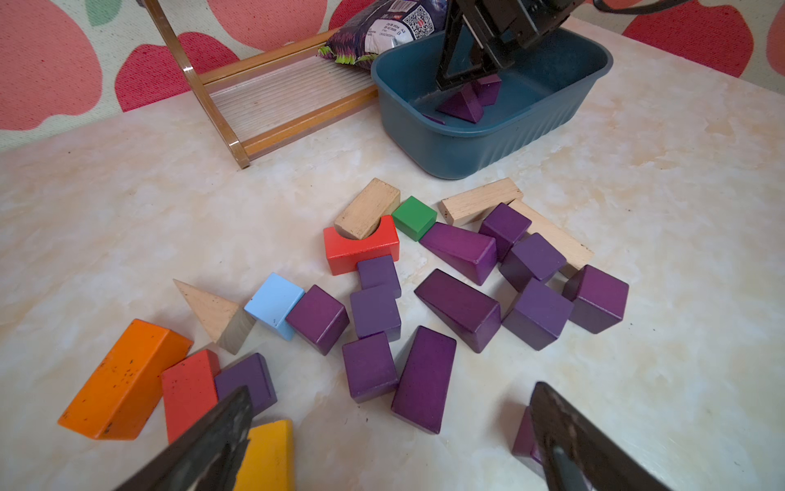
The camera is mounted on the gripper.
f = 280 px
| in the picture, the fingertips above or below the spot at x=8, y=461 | Above. |
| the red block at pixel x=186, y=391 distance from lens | 172 mm. |
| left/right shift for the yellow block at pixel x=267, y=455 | Left 67 mm. |
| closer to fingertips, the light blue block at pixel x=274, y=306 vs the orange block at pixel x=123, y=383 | The light blue block. |
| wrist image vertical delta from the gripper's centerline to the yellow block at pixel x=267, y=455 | Down 82 mm. |
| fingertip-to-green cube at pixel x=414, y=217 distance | 165 mm. |
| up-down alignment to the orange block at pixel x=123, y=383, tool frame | Down 57 mm. |
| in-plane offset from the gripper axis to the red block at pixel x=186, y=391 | Left 126 mm, down 69 mm. |
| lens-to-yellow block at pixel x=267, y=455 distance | 154 mm. |
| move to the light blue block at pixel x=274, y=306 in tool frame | Left 77 mm, down 34 mm, forward 85 mm. |
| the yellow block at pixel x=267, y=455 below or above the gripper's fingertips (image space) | Below. |
